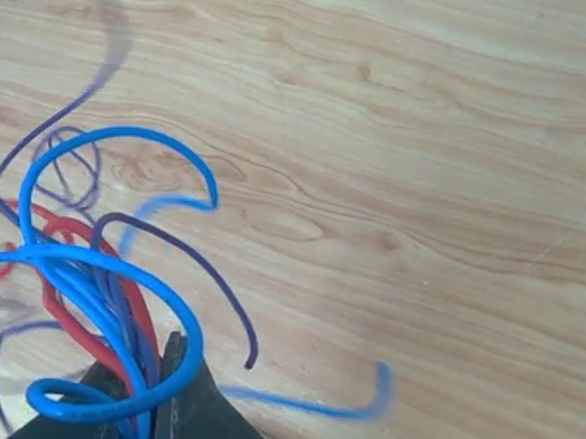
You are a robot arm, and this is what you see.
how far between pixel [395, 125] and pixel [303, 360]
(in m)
The distance is about 0.121 meters.
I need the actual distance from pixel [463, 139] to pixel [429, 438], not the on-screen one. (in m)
It's about 0.136 meters.
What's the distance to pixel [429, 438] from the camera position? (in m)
Approximately 0.308 meters.
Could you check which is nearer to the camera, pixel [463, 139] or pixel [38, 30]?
Pixel [463, 139] sits closer.
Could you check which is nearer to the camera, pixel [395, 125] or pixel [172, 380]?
Pixel [172, 380] is closer to the camera.
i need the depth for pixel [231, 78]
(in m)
It's 0.363 meters away.
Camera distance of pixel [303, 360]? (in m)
That's 0.330 meters.
